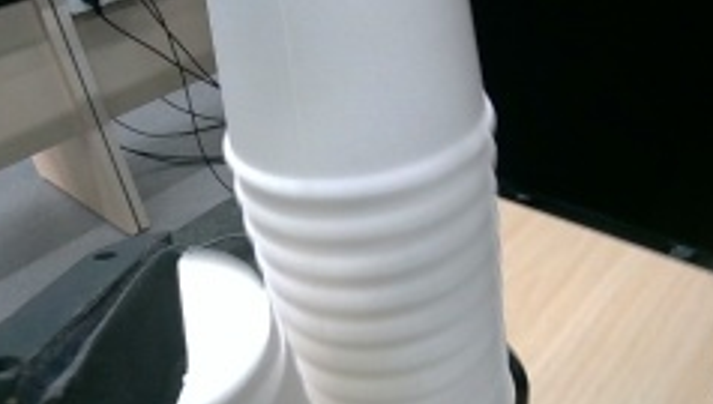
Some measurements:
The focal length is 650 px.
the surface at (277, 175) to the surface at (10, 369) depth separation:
12.7 cm
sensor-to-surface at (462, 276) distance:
20.9 cm
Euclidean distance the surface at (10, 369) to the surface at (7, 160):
165.0 cm
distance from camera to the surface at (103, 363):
7.5 cm
